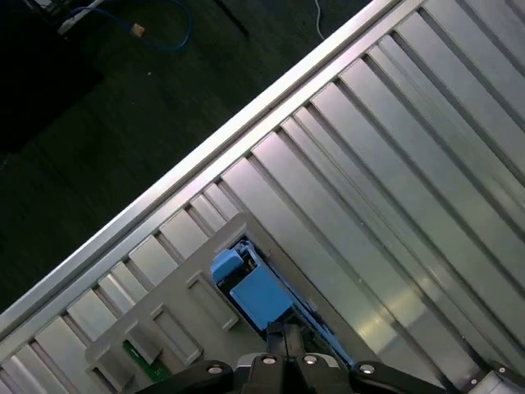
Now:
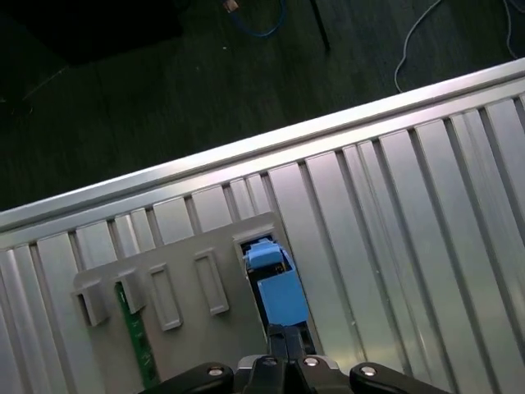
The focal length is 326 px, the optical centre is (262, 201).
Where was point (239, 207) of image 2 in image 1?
[208, 221]
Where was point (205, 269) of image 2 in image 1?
[201, 292]
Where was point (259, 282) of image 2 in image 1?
[231, 292]
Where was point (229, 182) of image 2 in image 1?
[189, 202]
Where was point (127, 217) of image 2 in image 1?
[109, 276]
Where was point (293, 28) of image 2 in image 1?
[205, 27]
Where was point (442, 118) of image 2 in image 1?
[360, 57]
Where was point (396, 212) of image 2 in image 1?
[355, 161]
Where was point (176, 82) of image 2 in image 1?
[119, 125]
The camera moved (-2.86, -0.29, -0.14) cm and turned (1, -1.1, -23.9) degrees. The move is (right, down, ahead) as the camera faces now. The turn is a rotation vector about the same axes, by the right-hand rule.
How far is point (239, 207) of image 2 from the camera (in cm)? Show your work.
Same point in image 1: (208, 221)
Lens distortion: small
Corrected for the turn = (208, 221) rotated by (-1, 1.1, 23.9) degrees = (210, 204)
Parallax in x = 210 - 239 = -29 px
Pixels from centre = 210 - 262 = -52 px
Depth = (focal length * move right - pixels from centre * move ahead) / parallax = (326 * (-2.86) - (-52) * (-0.14)) / (-29) = (-932.36 - 7.28) / (-29) = -939.64 / (-29) = 32.4 cm
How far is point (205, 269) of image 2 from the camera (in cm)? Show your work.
Same point in image 1: (201, 292)
Lens distortion: small
Corrected for the turn = (201, 292) rotated by (-1, 1.1, 23.9) degrees = (174, 266)
Parallax in x = 174 - 205 = -31 px
Pixels from centre = 174 - 262 = -88 px
Depth = (focal length * move right - pixels from centre * move ahead) / parallax = (326 * (-2.86) - (-88) * (-0.14)) / (-31) = (-932.36 - 12.32) / (-31) = -944.68 / (-31) = 30.5 cm
